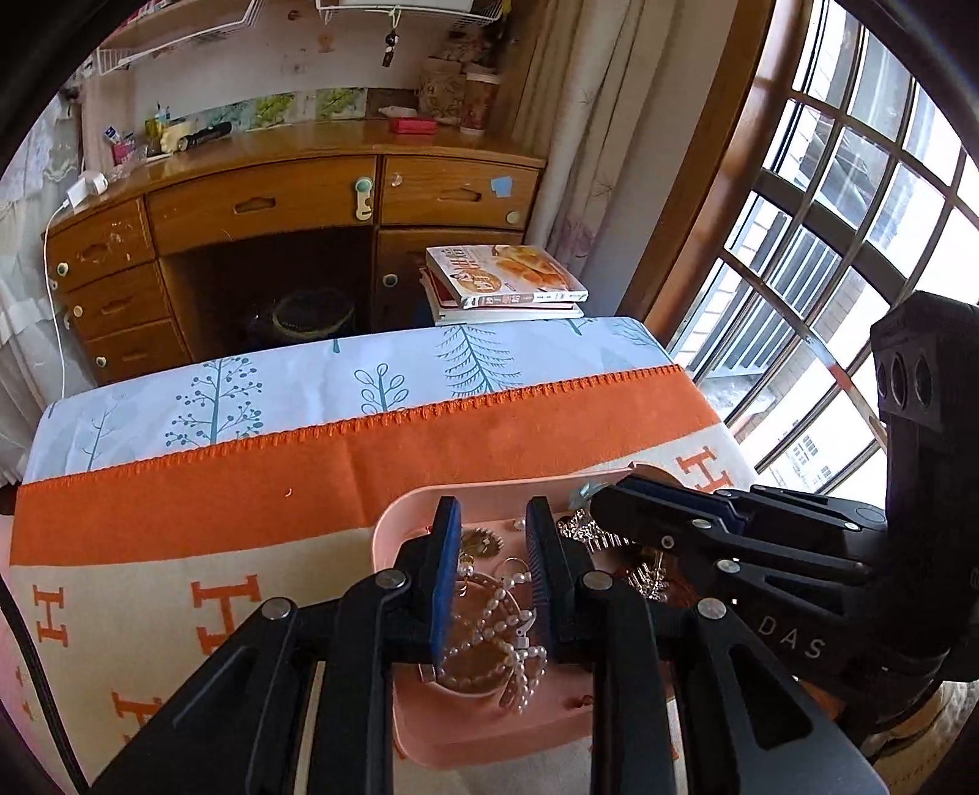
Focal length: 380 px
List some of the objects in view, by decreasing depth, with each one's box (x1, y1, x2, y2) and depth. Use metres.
1. trash bin: [245, 287, 355, 350]; 0.928 m
2. wooden desk: [48, 121, 544, 383]; 0.867 m
3. red box: [389, 117, 437, 135]; 0.618 m
4. book: [426, 245, 588, 310]; 0.590 m
5. book: [419, 267, 583, 327]; 0.564 m
6. gold brooch: [460, 527, 502, 558]; 0.190 m
7. silver hair clip: [625, 552, 669, 602]; 0.177 m
8. pearl bracelet: [436, 561, 547, 714]; 0.159 m
9. pink plastic tray: [372, 465, 665, 769]; 0.132 m

